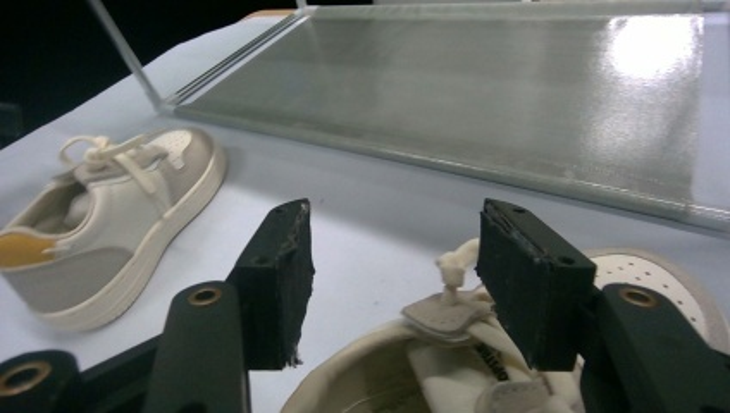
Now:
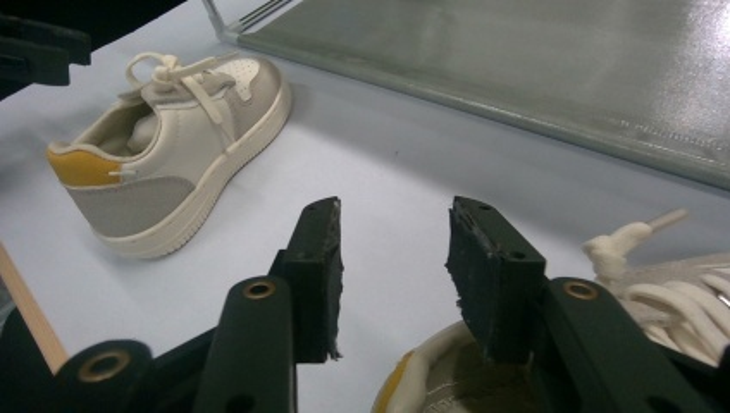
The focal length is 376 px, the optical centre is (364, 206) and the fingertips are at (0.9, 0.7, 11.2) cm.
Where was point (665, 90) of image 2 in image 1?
[586, 131]
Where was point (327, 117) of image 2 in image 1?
[261, 176]
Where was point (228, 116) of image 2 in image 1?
[162, 185]
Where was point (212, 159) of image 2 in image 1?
[149, 226]
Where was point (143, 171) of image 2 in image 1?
[79, 245]
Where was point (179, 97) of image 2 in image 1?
[112, 173]
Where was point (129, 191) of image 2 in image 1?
[65, 266]
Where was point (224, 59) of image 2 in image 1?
[155, 134]
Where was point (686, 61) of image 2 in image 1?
[600, 104]
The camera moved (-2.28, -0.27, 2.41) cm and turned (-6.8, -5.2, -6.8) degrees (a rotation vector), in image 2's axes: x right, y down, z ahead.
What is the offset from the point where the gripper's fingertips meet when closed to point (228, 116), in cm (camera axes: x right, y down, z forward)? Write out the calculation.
Match in image 1: (162, 185)
Lens distortion: small
With the camera's turn undone = (162, 185) rotated by (6.8, 5.2, 6.8) degrees = (207, 120)
Disparity in x = 207 − 228 = -21 px
Pixels from centre = 207 − 364 = -157 px
Depth = (focal length × move right − pixels from centre × move ahead) ÷ disparity = (376 × (-2.28) − (-157) × 2.41) ÷ (-21) = (-857.28 − (-378.37)) ÷ (-21) = -478.91 ÷ (-21) = 22.8 cm
Right of the camera = (x − centre x) × depth ÷ focal length = (228 − 364) × 22.8 ÷ 376 = -8.2 cm
Down from the camera = (y − centre y) × depth ÷ focal length = (116 − 206) × 22.8 ÷ 376 = -5.5 cm
From the fingertips = (right, down, depth) − fingertips = (-8.2, -5.5, 22.8) − (0.9, 0.7, 11.2) = (-9.1, -6.2, 11.6) cm
Between the fingers? no
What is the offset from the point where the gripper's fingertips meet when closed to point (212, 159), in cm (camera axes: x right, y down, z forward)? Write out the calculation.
Match in image 1: (149, 226)
Lens distortion: small
With the camera's turn undone = (149, 226) rotated by (6.8, 5.2, 6.8) degrees = (193, 159)
Disparity in x = 193 − 212 = -19 px
Pixels from centre = 193 − 364 = -171 px
Depth = (focal length × move right − pixels from centre × move ahead) ÷ disparity = (376 × (-2.28) − (-171) × 2.41) ÷ (-19) = (-857.28 − (-412.11)) ÷ (-19) = -445.17 ÷ (-19) = 23.4 cm
Right of the camera = (x − centre x) × depth ÷ focal length = (212 − 364) × 23.4 ÷ 376 = -9.5 cm
Down from the camera = (y − centre y) × depth ÷ focal length = (159 − 206) × 23.4 ÷ 376 = -2.9 cm
From the fingertips = (right, down, depth) − fingertips = (-9.5, -2.9, 23.4) − (0.9, 0.7, 11.2) = (-10.4, -3.6, 12.2) cm
Between the fingers? no
